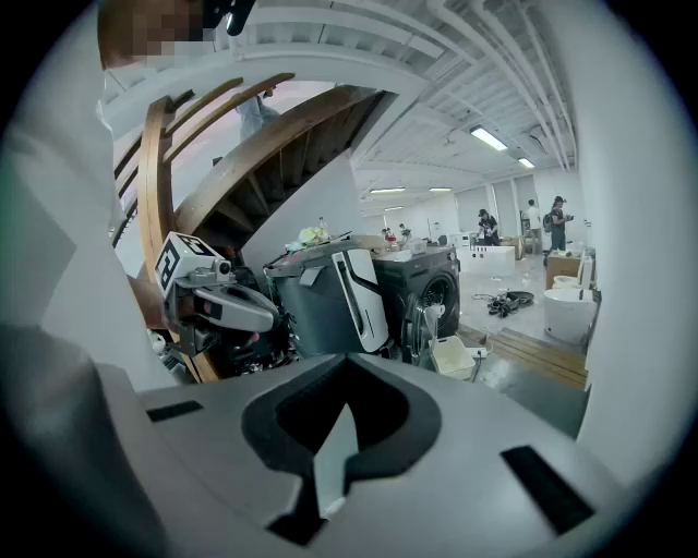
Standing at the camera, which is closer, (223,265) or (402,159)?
(223,265)

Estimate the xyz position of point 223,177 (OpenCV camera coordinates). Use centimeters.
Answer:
(-72.2, -57.3, 71.2)

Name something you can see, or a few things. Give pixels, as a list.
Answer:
- machine [433, 284]

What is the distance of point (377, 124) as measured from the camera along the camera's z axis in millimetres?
1496

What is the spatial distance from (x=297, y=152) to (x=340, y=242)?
937mm

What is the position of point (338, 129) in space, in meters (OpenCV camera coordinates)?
(-0.118, -1.502, 1.329)

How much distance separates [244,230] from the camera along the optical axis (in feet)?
5.194

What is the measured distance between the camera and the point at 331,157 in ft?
6.574

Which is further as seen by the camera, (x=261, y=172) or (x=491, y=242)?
(x=491, y=242)

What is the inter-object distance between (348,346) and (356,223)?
182.5 centimetres

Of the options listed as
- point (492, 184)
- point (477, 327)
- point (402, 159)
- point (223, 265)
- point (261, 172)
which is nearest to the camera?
point (223, 265)

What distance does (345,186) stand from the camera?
2231 mm

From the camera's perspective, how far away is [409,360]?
0.767 metres

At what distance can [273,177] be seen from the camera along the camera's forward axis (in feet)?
4.033

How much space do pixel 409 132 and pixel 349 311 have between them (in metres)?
2.861

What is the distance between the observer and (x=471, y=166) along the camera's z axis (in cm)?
330.8

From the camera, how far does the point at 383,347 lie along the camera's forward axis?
49.10 inches

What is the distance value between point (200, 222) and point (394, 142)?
303.1 cm
